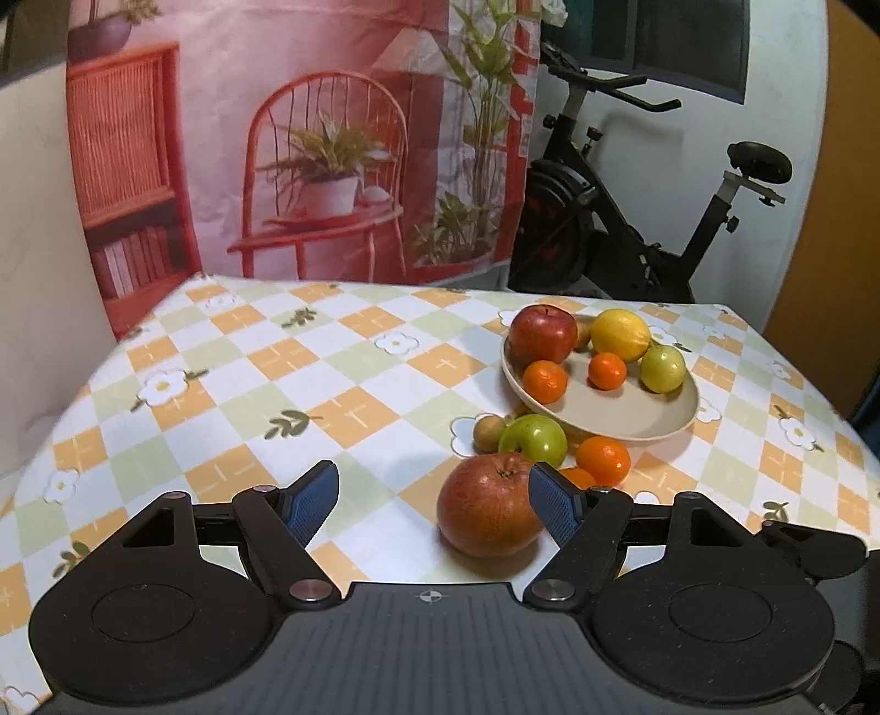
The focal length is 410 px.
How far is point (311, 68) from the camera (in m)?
0.630
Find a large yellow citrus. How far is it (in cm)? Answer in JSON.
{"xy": [619, 331], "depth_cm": 36.5}
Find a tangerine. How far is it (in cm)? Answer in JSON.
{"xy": [545, 380], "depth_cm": 32.0}
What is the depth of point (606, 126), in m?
1.258
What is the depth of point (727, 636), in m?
0.039
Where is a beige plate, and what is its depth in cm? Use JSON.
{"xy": [627, 413], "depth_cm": 33.1}
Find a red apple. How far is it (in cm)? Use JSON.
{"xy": [542, 331], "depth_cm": 33.7}
